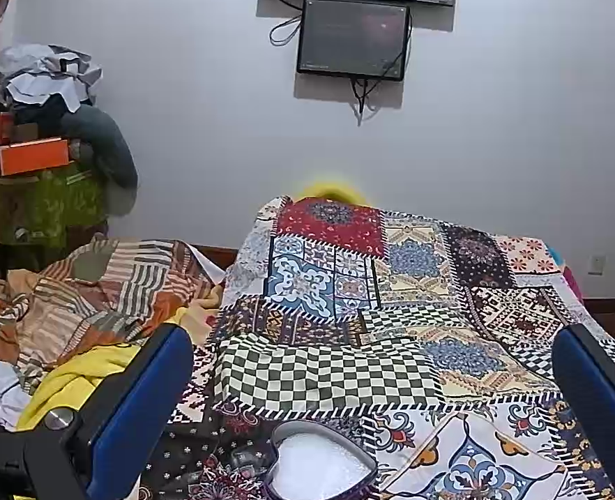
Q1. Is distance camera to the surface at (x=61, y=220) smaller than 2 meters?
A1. Yes

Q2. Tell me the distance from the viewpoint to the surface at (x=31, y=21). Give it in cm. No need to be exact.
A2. ~156 centimeters

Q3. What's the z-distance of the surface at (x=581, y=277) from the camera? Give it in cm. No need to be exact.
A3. ~171 centimeters

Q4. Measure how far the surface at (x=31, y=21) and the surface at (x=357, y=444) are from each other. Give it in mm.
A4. ~2233 millimeters

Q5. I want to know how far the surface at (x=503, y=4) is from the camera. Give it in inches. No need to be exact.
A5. ~52 inches

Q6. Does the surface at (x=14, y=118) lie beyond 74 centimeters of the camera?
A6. Yes

